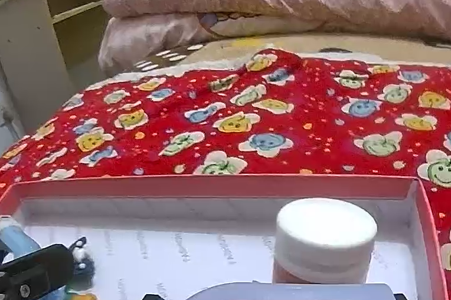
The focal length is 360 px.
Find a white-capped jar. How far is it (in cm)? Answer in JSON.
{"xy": [324, 243], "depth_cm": 13.0}
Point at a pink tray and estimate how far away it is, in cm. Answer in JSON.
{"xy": [429, 233], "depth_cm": 15.5}
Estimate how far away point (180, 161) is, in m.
0.268
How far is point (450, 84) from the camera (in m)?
0.351
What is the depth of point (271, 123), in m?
0.307
